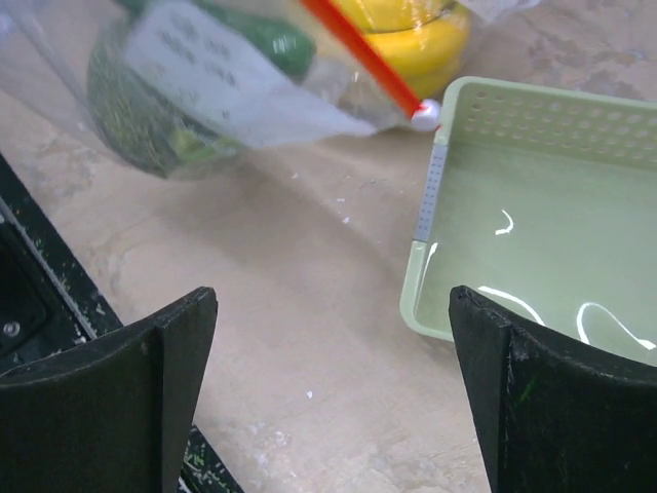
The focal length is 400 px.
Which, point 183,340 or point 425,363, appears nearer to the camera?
point 183,340

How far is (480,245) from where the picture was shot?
1.220 ft

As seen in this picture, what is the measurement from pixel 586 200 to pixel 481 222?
0.10 m

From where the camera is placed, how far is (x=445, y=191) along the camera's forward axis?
389 mm

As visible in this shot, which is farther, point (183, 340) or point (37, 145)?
point (37, 145)

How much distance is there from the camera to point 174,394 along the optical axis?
111mm

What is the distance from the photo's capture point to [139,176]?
1.422 ft

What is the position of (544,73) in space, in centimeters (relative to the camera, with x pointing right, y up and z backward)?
(21.5, 18.3, -40.9)

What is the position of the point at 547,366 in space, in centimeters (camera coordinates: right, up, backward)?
(4.3, -2.3, -8.1)

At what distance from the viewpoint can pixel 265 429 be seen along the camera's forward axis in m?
0.36

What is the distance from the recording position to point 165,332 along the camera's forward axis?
0.345ft

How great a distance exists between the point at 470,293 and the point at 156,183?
0.39 metres

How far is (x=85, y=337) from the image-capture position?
0.40 metres

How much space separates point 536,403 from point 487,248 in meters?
0.30

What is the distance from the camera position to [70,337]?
396 mm

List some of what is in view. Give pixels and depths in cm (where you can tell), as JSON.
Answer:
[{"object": "red zipper", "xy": [359, 57], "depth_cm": 19.2}, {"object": "white slider", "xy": [424, 112], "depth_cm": 22.5}, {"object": "cucumber", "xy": [262, 39]}, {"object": "melon", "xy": [133, 112]}]

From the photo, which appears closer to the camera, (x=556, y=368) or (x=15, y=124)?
(x=556, y=368)

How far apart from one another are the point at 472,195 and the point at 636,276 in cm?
15.7
